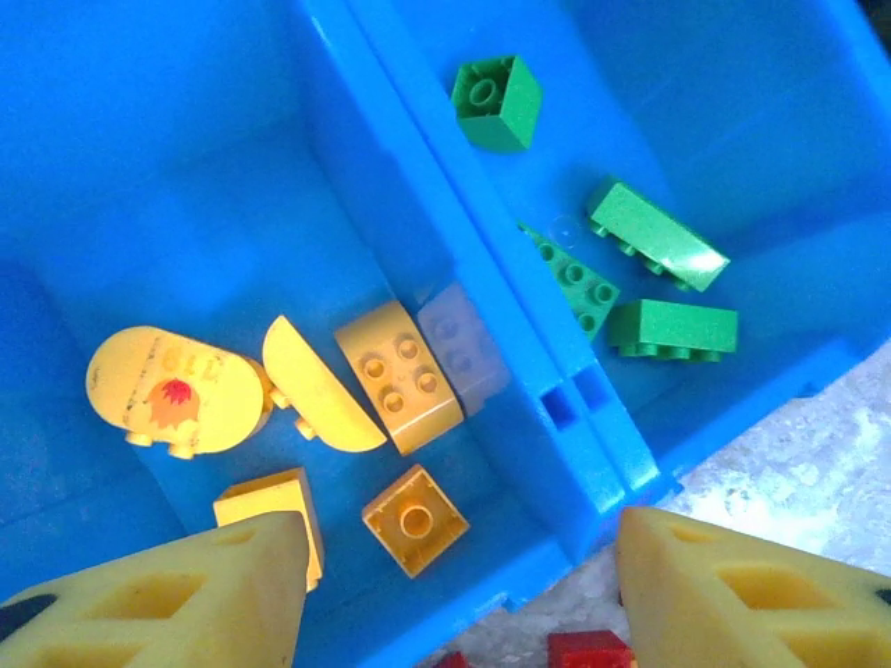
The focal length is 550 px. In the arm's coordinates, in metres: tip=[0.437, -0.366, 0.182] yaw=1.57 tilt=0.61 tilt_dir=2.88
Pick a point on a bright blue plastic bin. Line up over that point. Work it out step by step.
Bright blue plastic bin: at (460, 277)
Where the gripper would land: (399, 461)
Offset right in the picture: about 0.008 m
Offset up in the picture: about 0.057 m
Picture right, in the arm's axes = (cos(yaw), sin(yaw)) = (cos(1.57), sin(1.57)) = (0.001, 1.000)
Picture up, in the arm's axes = (-sin(yaw), cos(yaw)) = (-1.000, 0.001)
Move = offset right * picture right + offset up * picture up = 0.008 * (0.001, 1.000) + 0.057 * (-1.000, 0.001) = (-0.057, 0.008) m
New position = tip + move = (0.437, -0.366) + (-0.057, 0.008) = (0.380, -0.358) m
Length of the move = sqrt((-0.057)^2 + 0.008^2) = 0.058 m
Lined up already (within 0.02 m)? 0.058 >= 0.02, so no
